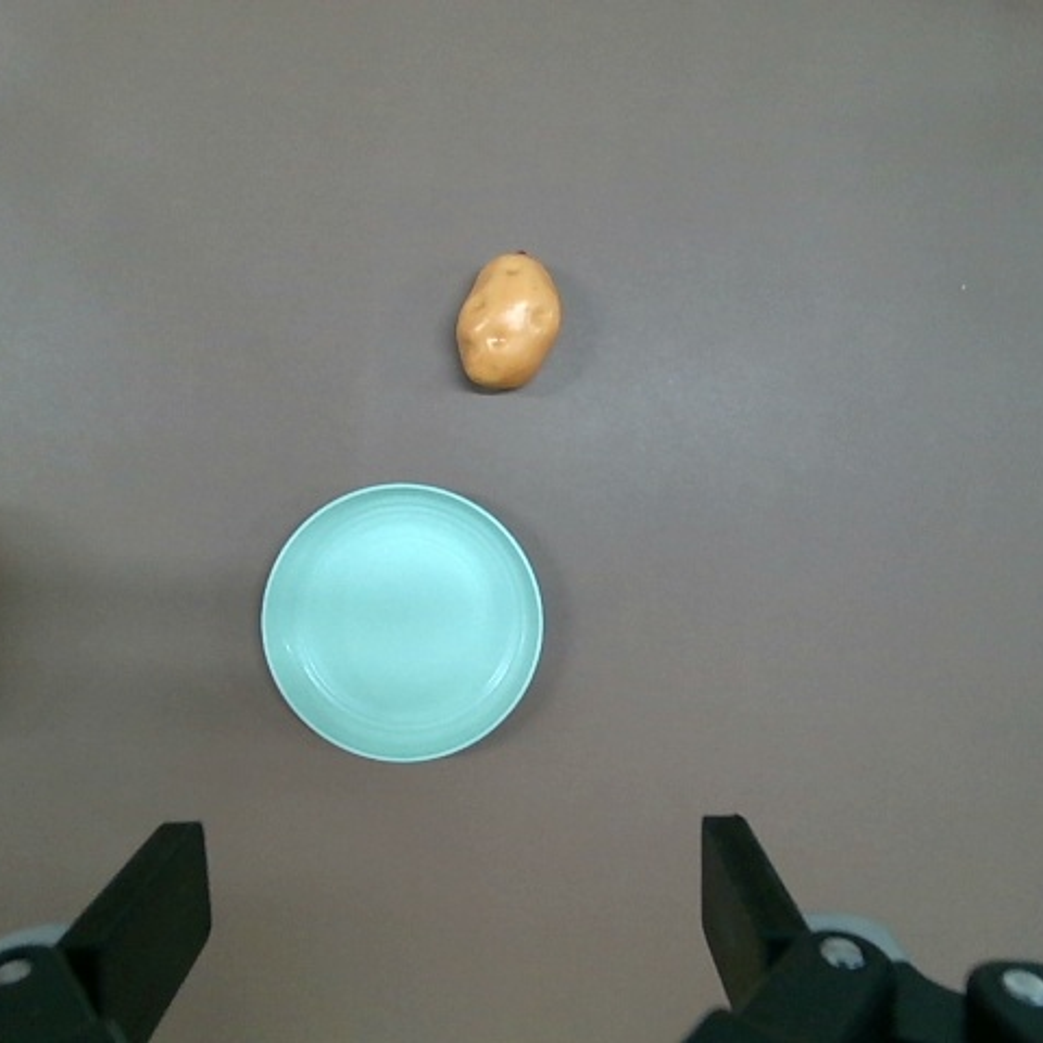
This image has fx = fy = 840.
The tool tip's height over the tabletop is 18 in.
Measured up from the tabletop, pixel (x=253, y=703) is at 0 in.
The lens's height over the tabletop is 24 in.
